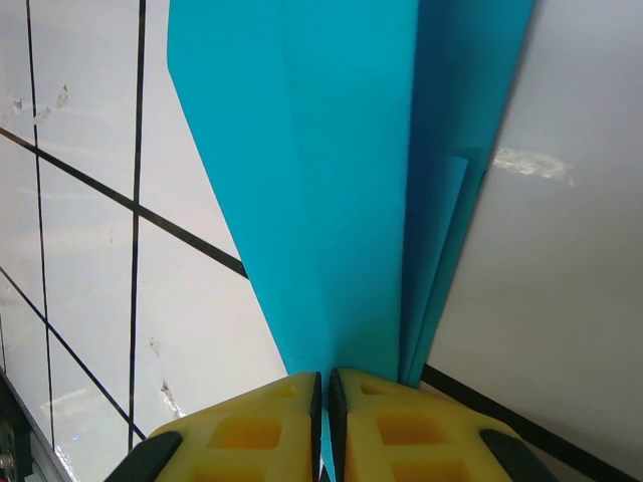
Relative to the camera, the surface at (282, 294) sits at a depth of 3.9 in.
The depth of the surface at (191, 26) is 4.1 in.
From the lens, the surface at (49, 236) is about 8.1 in away.
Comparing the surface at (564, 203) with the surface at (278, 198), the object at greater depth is the surface at (278, 198).
